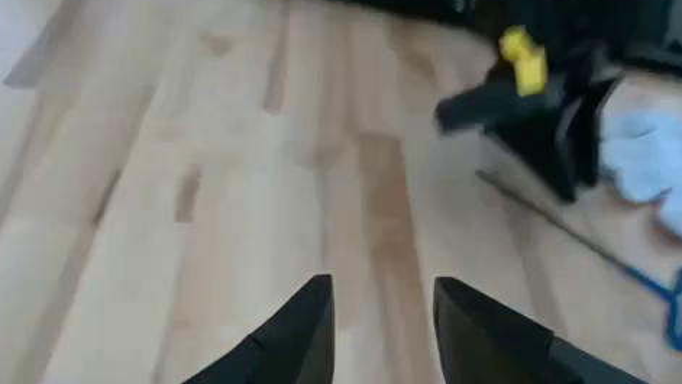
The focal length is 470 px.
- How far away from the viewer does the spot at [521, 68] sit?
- roughly 26.8 cm
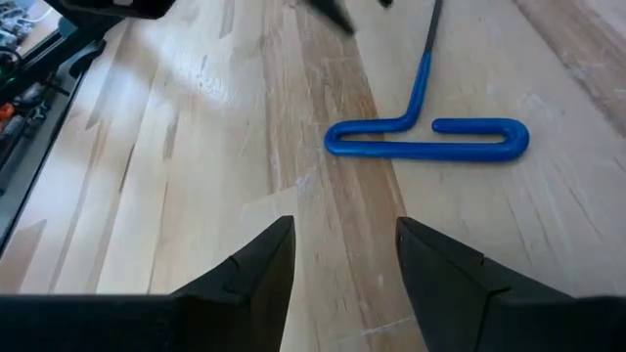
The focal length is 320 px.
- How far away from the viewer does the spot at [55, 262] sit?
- roughly 21.7 cm
